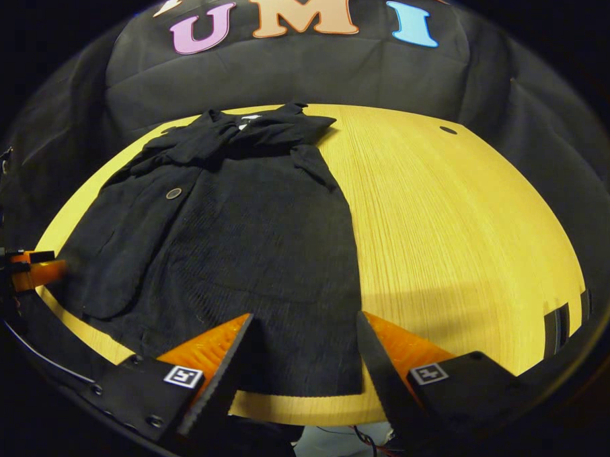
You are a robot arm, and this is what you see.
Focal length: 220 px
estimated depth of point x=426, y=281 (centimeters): 16.9
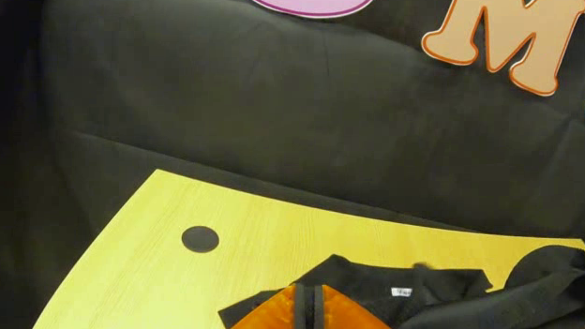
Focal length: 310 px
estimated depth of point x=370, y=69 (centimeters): 44.4
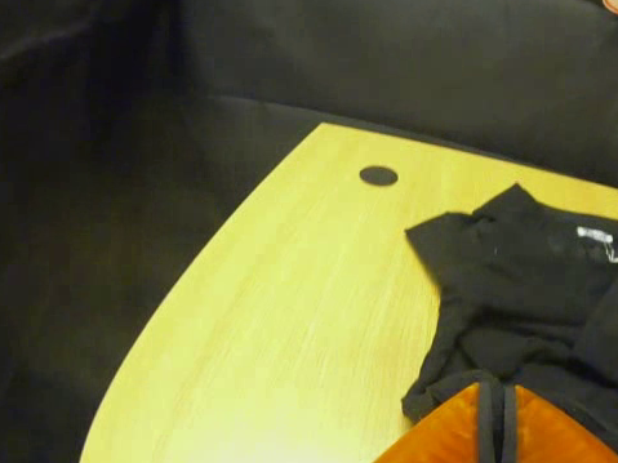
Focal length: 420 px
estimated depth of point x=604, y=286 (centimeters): 29.9
